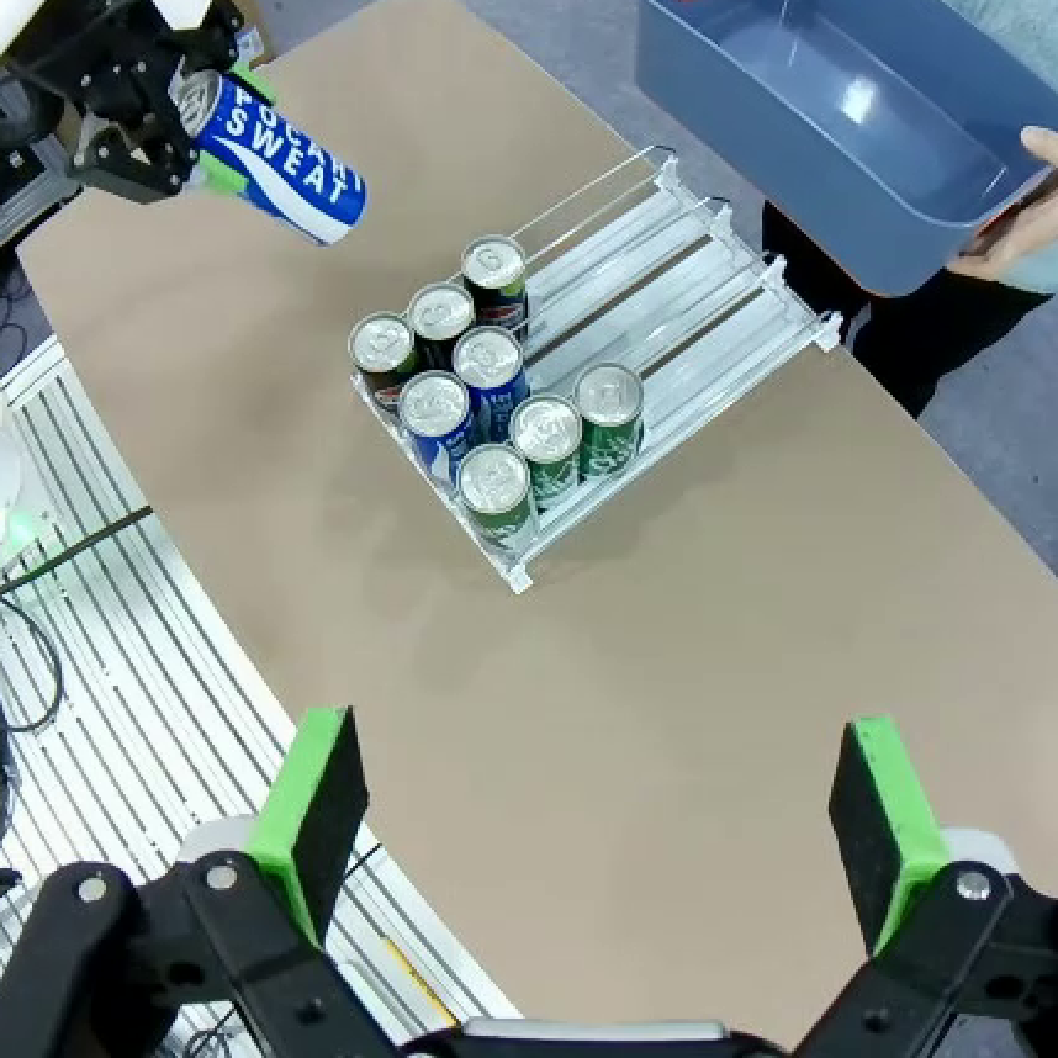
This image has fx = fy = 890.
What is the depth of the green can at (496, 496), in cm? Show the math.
Physical size ≈ 5.0 cm
Endpoints: (459, 496), (531, 496)
Apparent size = 531 - 459 = 72 px
Depth = focal length * physical size / apparent size = 890 * 5.0 / 72 = 61.8 cm
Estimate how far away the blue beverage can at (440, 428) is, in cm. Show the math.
Physical size ≈ 5.0 cm
Endpoints: (412, 443), (471, 413)
Apparent size = sqrt((471 - 412)^2 + (443 - 413)^2) = 66 px
Depth = focal length * physical size / apparent size = 890 * 5.0 / 66 = 67.4 cm
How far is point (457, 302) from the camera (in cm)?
67.8
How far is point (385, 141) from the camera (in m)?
0.881
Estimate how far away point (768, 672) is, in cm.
71.2
